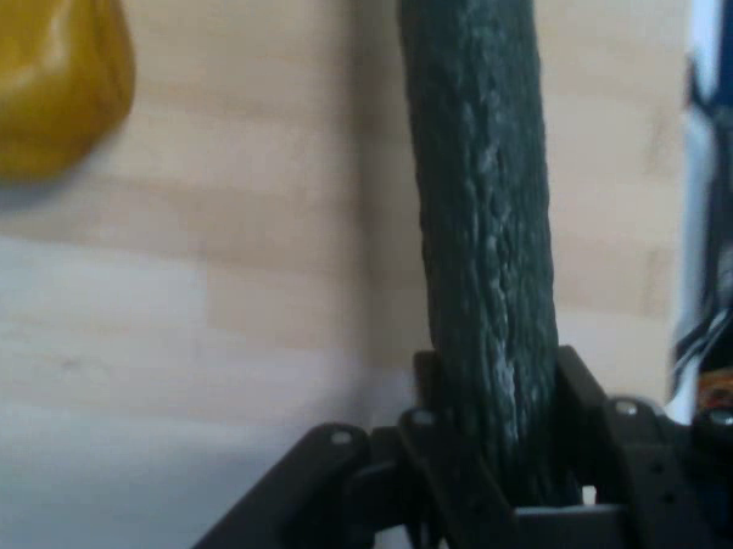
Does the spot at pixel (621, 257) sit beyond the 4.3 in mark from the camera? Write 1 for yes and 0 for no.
1

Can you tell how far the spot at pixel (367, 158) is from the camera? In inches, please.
9.6 in

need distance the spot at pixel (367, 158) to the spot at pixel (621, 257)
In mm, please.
92 mm

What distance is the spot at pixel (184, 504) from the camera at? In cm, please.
22.5 cm

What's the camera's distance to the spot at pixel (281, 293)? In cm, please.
23.6 cm

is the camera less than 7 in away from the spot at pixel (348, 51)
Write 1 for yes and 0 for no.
0

